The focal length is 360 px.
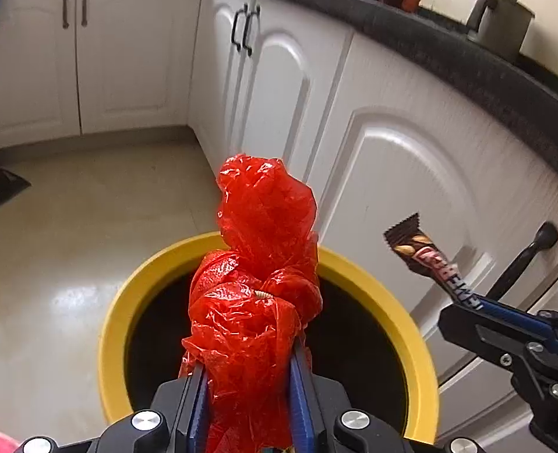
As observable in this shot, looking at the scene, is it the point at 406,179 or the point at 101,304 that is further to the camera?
the point at 101,304

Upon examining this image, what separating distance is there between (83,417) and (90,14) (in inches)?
44.84

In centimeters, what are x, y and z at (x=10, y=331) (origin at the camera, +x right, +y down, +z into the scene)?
(-64.7, 23.7, 66.4)

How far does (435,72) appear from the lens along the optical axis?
12.98 inches

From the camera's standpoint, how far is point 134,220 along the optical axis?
1.040 m

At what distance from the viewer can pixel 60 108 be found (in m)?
1.051

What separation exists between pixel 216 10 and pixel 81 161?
29.22 inches

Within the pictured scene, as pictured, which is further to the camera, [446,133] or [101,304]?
[101,304]

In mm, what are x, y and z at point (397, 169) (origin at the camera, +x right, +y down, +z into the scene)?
(144, -71, 417)

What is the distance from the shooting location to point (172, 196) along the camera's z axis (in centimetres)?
115.4

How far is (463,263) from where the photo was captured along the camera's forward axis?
13.37 inches

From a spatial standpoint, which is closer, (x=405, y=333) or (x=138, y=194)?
(x=405, y=333)

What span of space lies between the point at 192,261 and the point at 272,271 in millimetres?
192

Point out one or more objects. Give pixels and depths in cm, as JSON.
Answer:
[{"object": "round yellow-rimmed bin", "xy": [417, 357], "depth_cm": 28.3}, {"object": "crinkled red plastic bag", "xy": [258, 305], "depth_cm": 10.7}, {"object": "glossy black worktop", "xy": [507, 67], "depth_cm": 23.1}]

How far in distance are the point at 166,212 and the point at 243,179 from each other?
1.018 metres

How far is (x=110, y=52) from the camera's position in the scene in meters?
1.007

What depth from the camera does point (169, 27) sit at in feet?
3.390

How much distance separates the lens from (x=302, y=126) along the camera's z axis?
1.991 feet
